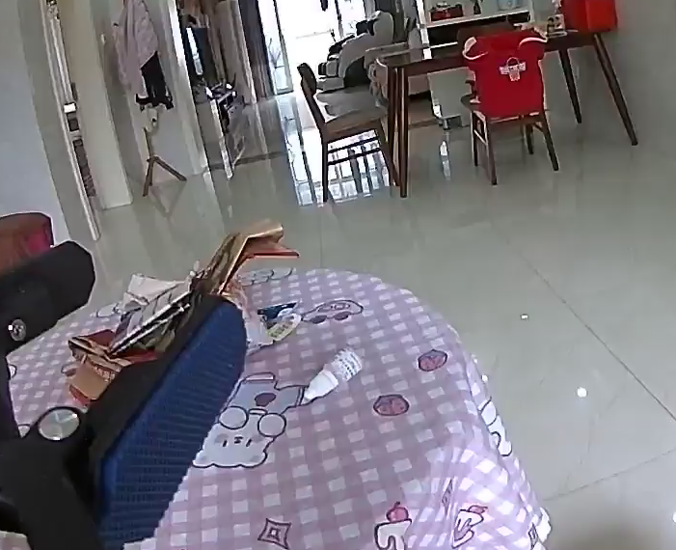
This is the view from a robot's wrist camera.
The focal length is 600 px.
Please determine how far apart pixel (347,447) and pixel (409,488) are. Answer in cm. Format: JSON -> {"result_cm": 6.6}
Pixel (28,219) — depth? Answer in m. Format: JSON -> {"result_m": 3.006}
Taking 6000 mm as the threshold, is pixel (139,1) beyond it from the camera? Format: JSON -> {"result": false}
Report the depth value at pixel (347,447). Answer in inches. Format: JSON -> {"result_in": 16.7}
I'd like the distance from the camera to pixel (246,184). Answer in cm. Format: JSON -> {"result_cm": 406.7}
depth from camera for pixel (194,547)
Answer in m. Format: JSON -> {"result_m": 0.360}
